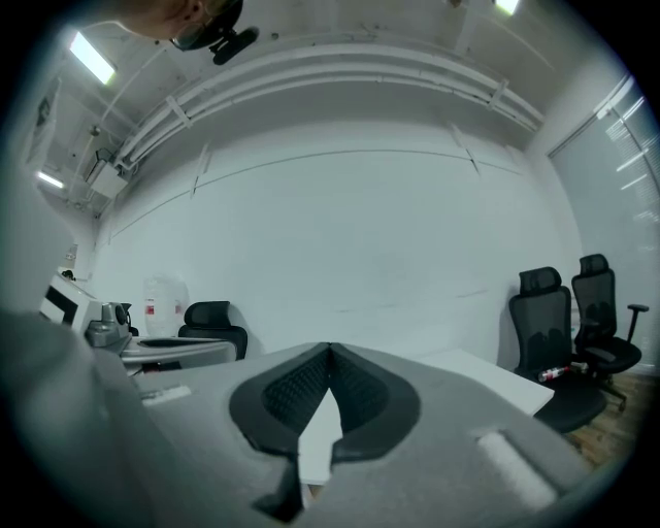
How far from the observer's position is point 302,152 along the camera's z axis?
3.367ft

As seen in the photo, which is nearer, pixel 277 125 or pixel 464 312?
pixel 464 312

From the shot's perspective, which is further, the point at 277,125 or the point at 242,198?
the point at 277,125

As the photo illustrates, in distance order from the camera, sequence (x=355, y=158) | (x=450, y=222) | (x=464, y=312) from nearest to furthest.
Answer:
(x=464, y=312)
(x=450, y=222)
(x=355, y=158)

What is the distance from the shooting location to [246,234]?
925 mm

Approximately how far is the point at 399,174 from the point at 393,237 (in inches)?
19.10

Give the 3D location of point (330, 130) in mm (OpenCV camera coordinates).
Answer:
(-9, -1124, 1079)

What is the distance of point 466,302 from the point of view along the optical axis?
2.572ft

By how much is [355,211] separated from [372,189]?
210 millimetres

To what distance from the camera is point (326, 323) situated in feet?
2.685

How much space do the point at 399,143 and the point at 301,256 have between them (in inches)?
46.01

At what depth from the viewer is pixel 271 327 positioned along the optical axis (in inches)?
32.44

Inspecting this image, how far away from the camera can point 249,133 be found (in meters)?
1.135

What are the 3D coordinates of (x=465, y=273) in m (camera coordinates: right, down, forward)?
(0.855, 0.065, 0.814)

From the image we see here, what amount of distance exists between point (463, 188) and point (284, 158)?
139.2 cm

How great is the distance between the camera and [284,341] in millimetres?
808

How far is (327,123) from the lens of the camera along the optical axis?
1.101 metres
